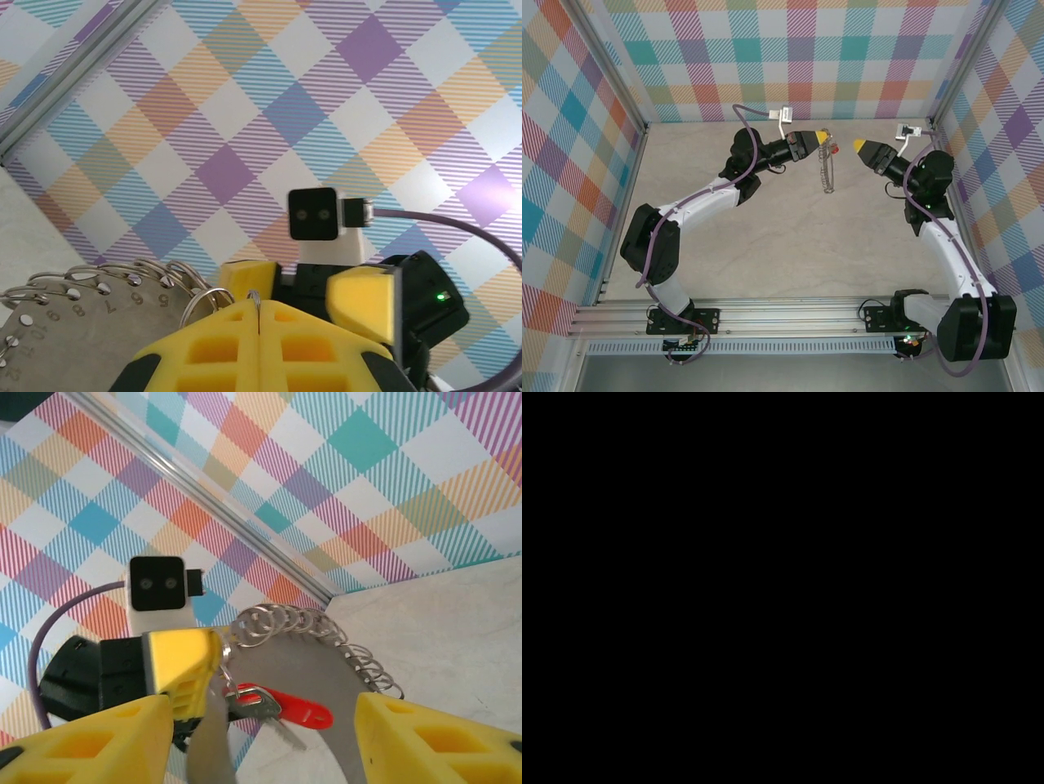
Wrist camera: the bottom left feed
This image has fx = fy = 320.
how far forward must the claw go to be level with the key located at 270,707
The key located at 270,707: 4.5 cm.
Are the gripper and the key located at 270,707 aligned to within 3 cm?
nope
